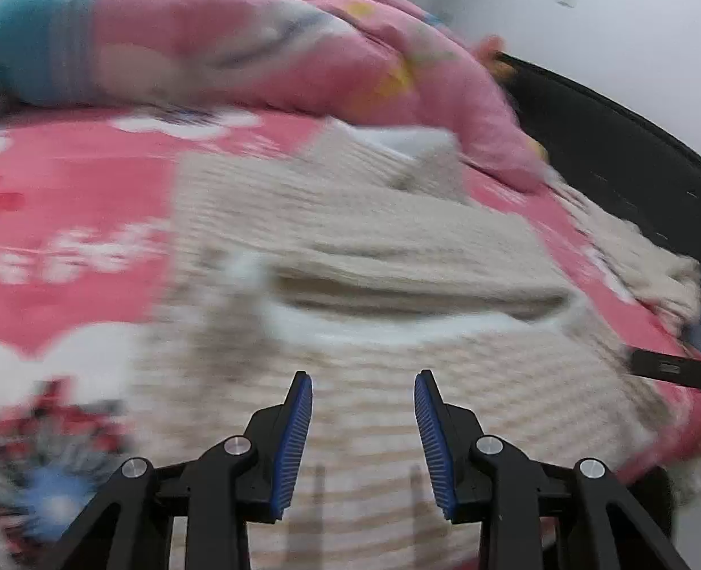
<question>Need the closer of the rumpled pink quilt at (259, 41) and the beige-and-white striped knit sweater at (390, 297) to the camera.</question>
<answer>The beige-and-white striped knit sweater.</answer>
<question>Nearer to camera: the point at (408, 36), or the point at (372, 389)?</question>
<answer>The point at (372, 389).</answer>
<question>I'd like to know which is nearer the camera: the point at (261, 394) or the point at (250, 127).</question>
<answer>The point at (261, 394).</answer>
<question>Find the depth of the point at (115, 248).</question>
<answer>Around 22.0 cm.</answer>
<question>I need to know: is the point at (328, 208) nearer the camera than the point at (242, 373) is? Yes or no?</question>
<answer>No.</answer>
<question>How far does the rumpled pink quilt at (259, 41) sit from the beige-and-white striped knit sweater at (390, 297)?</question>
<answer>Around 54.4 cm.</answer>
